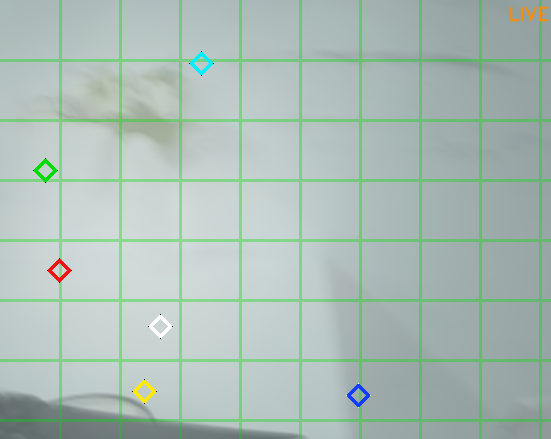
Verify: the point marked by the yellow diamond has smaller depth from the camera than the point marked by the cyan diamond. Yes.
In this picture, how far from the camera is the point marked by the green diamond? 522 millimetres.
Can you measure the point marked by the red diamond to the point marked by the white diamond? 346 millimetres.
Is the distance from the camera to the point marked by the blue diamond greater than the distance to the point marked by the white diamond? Yes.
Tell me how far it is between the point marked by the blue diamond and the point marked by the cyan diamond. 667 millimetres.
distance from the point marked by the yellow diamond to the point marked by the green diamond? 532 millimetres.
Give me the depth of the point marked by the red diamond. 491 millimetres.
